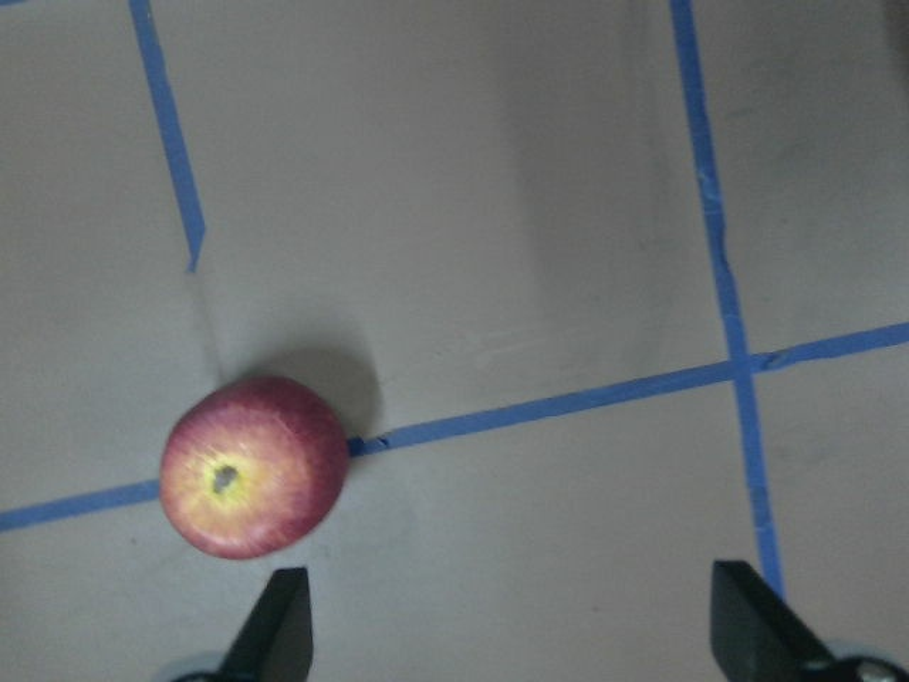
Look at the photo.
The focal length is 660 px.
Suppose you drive the end effector forward by 220 millimeters. Would you still come up short of the red apple? Reply YES or NO.
Answer:
NO.
Does aligning the hand with the red apple involve moving right? Reply YES or NO.
Answer:
NO.
